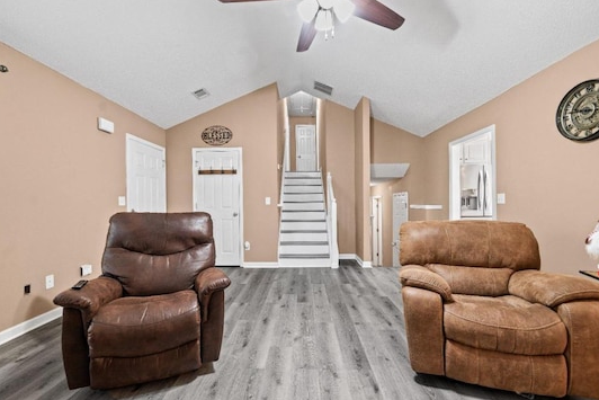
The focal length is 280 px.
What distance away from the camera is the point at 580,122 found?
2395mm

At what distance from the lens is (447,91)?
3.80m

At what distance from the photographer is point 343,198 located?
234 inches

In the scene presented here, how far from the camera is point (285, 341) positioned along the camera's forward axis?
2271 mm

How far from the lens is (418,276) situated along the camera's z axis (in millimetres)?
1747

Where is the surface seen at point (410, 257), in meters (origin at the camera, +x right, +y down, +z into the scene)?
(0.85, 0.44, 2.16)

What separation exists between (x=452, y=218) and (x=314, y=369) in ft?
12.1

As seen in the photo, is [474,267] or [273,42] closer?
[474,267]

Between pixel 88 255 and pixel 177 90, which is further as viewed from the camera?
pixel 177 90

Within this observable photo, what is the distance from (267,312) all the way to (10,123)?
2.82 meters

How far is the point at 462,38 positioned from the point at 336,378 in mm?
3256

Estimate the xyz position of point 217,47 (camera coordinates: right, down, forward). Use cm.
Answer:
(-102, -190, 358)

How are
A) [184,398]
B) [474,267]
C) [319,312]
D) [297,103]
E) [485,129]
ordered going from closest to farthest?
[184,398] → [474,267] → [319,312] → [485,129] → [297,103]

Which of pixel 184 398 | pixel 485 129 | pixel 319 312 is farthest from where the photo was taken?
pixel 485 129

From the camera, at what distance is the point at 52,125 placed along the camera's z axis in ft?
9.40

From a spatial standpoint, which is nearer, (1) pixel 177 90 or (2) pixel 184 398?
(2) pixel 184 398

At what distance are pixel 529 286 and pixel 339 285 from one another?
7.60 feet

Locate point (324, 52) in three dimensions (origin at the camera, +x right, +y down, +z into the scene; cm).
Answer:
(35, -204, 395)

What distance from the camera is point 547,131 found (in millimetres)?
2750

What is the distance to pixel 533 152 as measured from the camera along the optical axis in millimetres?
2930

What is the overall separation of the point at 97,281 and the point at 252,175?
11.0 ft

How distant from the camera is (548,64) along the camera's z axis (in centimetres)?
271

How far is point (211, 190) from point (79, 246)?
2.25m
